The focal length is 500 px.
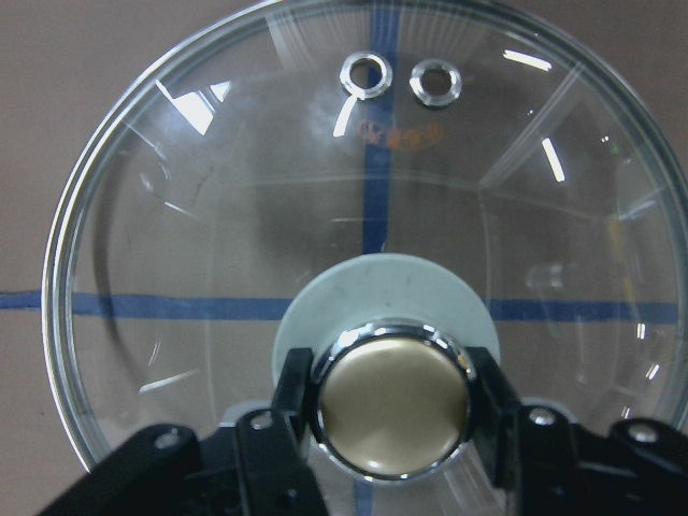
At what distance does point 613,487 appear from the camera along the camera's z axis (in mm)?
97

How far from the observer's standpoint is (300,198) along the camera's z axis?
20.6cm

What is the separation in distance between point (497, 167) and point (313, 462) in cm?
15.4

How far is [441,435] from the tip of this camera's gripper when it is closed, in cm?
2.6

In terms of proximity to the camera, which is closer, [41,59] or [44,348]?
[41,59]

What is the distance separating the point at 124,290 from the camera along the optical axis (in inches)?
8.38

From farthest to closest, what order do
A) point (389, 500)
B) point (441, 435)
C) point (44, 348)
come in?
point (389, 500) > point (44, 348) > point (441, 435)

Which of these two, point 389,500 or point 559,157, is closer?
point 559,157

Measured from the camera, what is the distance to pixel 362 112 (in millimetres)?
200

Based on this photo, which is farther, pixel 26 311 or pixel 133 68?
pixel 26 311

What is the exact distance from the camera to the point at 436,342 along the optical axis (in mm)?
144

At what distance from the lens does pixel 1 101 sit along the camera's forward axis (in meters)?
0.19

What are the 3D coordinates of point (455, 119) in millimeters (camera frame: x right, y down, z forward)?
(41, -55, 201)

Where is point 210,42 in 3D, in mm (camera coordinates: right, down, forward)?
(-54, -81, 190)

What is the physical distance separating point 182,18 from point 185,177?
0.06 metres

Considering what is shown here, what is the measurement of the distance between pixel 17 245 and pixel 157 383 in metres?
0.08

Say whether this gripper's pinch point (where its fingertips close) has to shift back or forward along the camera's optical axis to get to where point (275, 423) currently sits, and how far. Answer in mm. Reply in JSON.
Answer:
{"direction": "back", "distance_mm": 51}

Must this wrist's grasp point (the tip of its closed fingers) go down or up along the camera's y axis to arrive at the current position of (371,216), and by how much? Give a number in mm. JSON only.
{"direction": "up", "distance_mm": 55}

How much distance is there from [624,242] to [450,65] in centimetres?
10.5

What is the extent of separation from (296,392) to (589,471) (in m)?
0.07

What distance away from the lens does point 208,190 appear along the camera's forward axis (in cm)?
20.5

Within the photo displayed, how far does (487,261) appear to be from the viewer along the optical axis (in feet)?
0.70

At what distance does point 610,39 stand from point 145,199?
0.19 meters

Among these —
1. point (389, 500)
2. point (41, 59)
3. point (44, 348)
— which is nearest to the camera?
point (41, 59)

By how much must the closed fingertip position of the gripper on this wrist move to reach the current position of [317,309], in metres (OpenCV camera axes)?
(-0.023, -0.021, 0.009)

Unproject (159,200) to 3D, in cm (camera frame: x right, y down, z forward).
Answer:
(-7.9, -2.3, 20.6)

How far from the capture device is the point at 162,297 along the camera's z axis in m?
0.21
